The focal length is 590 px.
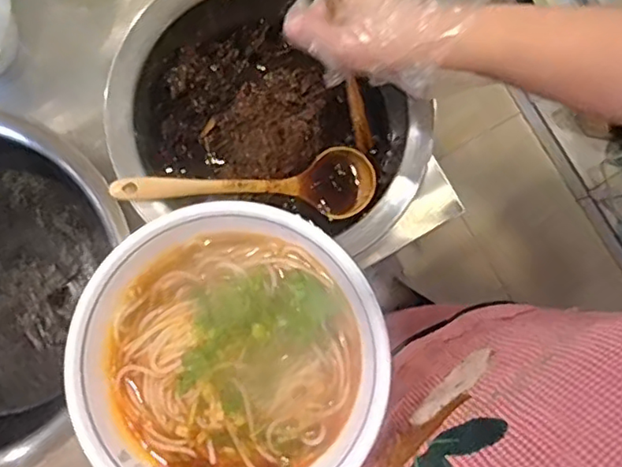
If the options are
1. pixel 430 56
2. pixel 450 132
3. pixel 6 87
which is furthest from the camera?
pixel 450 132

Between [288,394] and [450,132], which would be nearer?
[288,394]

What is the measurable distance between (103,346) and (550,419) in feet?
0.896

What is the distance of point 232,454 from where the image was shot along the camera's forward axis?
1.285 ft

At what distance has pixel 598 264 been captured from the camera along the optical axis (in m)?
1.435

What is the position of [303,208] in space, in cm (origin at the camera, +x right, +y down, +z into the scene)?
(-0.8, -2.6, 60.4)

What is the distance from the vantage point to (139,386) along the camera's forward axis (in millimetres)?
393

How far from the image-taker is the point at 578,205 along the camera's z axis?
144.4cm

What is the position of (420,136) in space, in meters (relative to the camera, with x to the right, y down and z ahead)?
(0.099, -0.088, 0.536)

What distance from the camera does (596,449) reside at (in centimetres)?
23.8

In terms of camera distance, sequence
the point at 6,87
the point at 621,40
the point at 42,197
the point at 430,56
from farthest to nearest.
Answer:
the point at 6,87, the point at 42,197, the point at 430,56, the point at 621,40

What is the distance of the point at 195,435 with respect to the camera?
391 millimetres

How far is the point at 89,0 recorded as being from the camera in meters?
0.665

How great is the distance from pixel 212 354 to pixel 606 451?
231 millimetres

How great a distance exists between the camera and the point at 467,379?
13.75 inches

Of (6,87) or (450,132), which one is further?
(450,132)

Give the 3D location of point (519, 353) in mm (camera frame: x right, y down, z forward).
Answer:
(114, 65, 330)

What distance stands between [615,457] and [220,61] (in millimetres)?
504

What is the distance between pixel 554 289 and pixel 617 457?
1311 millimetres

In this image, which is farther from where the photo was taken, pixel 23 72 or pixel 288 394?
pixel 23 72

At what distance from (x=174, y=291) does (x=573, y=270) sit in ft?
4.152

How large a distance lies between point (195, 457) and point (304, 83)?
0.370 meters

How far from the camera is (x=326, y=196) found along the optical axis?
2.003 ft
